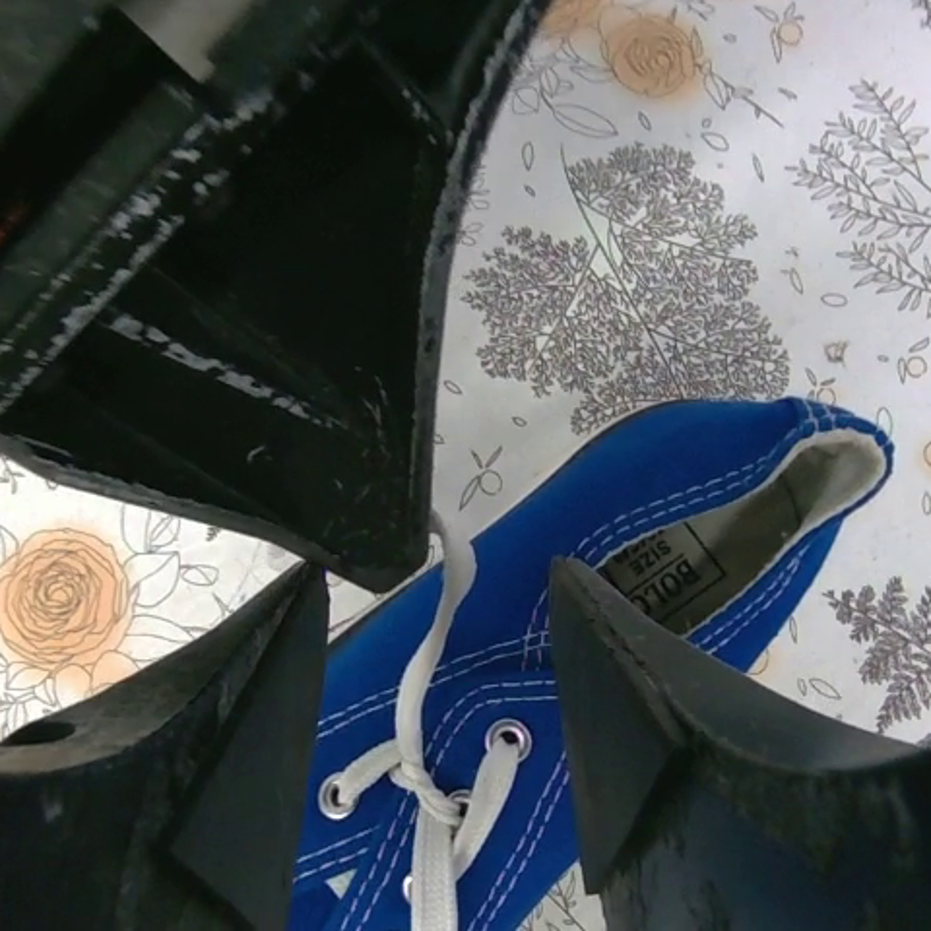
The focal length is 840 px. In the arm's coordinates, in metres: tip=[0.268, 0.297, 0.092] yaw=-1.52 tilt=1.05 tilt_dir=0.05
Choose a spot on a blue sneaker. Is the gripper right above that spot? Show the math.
Blue sneaker: at (697, 503)
Spot straight below the gripper: (441, 594)
Gap right in the image: about 0.055 m
Gap up in the image: about 0.016 m
Image right, in the arm's axes = (cos(yaw), sin(yaw)) = (cos(-1.52), sin(-1.52)) = (0.051, -0.999)
Image up, in the arm's axes = (-sin(yaw), cos(yaw)) = (0.999, 0.051)
Move = gap right * image right + gap up * image up = 0.055 * (0.051, -0.999) + 0.016 * (0.999, 0.051) = (0.019, -0.054) m
New position = tip + move = (0.268, 0.297) + (0.019, -0.054) = (0.287, 0.243) m
Distance to move = sqrt(0.019^2 + (-0.054)^2) = 0.057 m
Lined up (within 0.02 m)? 0.057 >= 0.02, so no
